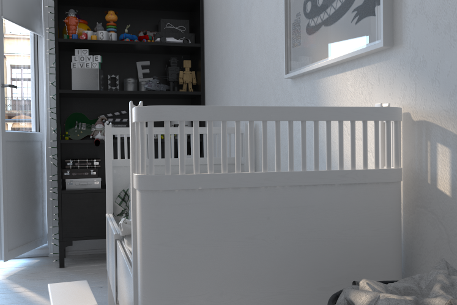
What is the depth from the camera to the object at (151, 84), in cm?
355.1
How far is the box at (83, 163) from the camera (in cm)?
347.5
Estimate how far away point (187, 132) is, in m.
3.542
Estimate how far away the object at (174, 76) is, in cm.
363.4
